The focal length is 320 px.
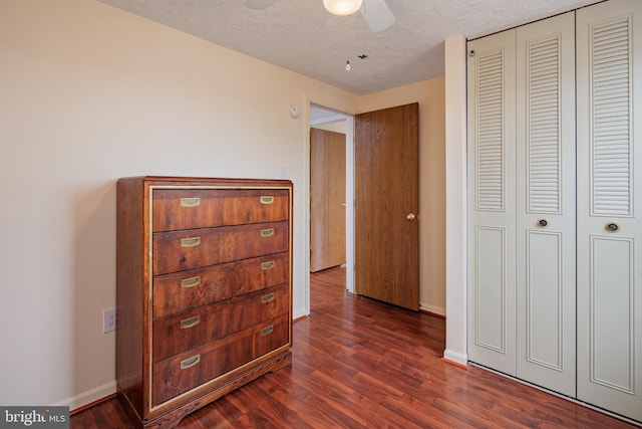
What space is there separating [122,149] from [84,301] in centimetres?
90

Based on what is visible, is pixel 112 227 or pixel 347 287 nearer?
pixel 112 227

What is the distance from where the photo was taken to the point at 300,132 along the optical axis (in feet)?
9.77

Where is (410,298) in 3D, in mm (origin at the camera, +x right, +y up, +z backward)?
(909, -853, -3242)

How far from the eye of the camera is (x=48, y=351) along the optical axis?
5.53 ft

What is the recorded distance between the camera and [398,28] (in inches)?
81.7

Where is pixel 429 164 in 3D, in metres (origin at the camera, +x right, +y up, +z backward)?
(1.07, 0.49, -3.16)

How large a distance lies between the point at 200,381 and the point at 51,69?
5.99 feet

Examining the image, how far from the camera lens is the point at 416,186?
3162 millimetres

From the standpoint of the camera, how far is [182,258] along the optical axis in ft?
5.47

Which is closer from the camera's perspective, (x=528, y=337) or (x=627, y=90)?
(x=627, y=90)

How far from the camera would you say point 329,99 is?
326 centimetres

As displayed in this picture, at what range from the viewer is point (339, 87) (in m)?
3.34

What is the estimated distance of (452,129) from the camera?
2248mm

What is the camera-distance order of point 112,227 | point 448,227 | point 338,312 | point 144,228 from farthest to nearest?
point 338,312 > point 448,227 > point 112,227 > point 144,228

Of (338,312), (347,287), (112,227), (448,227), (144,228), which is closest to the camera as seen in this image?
(144,228)

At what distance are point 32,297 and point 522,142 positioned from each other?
291cm

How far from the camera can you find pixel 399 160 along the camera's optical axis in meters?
3.28

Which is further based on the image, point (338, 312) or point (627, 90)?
point (338, 312)

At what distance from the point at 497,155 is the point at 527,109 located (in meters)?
0.32

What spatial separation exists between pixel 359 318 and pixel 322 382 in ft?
3.60

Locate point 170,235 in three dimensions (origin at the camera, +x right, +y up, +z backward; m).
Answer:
(-0.76, -0.11, -1.62)

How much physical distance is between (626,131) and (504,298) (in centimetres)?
116
